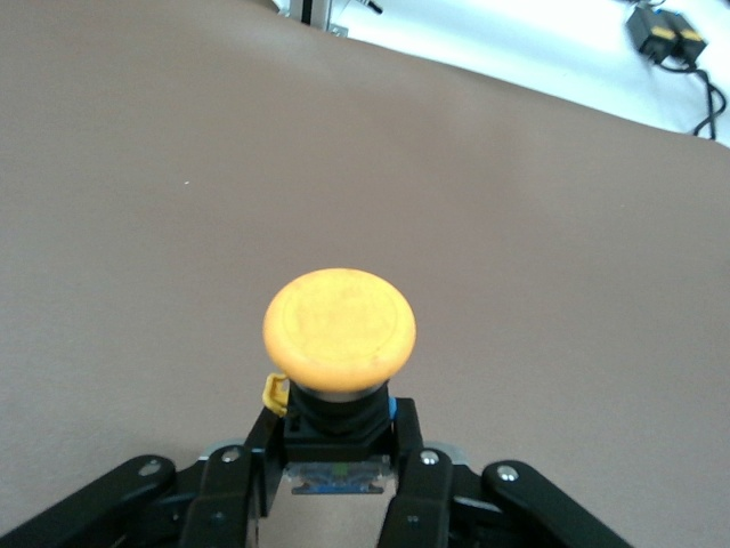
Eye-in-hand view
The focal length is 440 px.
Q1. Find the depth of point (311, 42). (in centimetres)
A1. 48.2

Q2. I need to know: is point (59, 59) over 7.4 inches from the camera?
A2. yep

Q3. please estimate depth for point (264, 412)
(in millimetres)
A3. 149

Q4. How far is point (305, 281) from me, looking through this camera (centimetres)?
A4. 12.2

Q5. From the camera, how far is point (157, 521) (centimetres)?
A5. 10.4

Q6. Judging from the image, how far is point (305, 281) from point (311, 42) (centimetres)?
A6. 44.7

